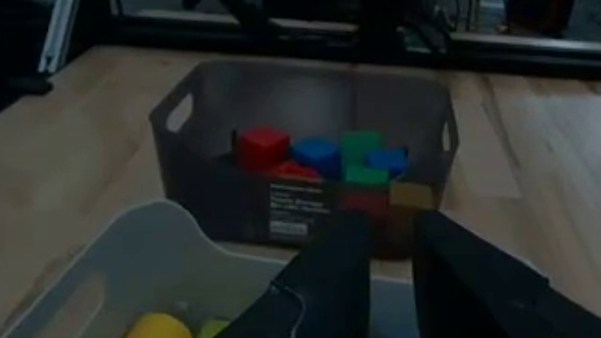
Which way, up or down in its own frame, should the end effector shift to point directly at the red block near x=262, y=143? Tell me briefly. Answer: Go down.
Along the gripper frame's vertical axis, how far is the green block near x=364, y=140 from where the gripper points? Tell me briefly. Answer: The gripper should go 121 millimeters down.
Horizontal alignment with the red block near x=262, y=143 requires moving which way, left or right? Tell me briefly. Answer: Pretty sure it's left.
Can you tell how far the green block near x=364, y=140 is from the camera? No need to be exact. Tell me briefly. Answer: About 481 millimeters.
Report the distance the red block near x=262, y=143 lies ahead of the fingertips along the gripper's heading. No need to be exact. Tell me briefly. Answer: The red block near x=262, y=143: 321 millimeters.
